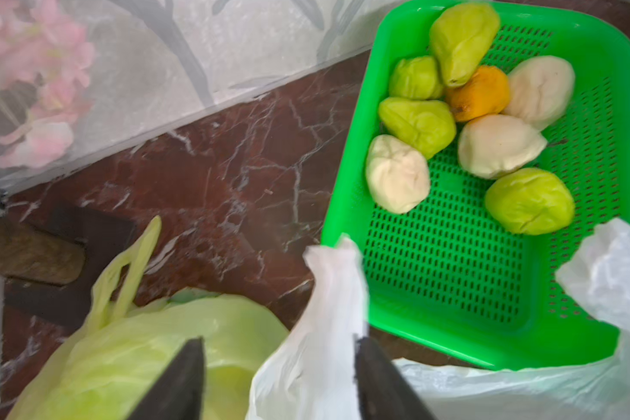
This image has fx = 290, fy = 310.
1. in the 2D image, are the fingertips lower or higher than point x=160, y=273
lower
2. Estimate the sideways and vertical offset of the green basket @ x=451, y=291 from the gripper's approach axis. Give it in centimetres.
19.8 right and 16.1 down
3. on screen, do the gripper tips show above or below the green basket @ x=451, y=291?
below
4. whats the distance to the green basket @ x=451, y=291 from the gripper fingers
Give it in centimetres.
31.6
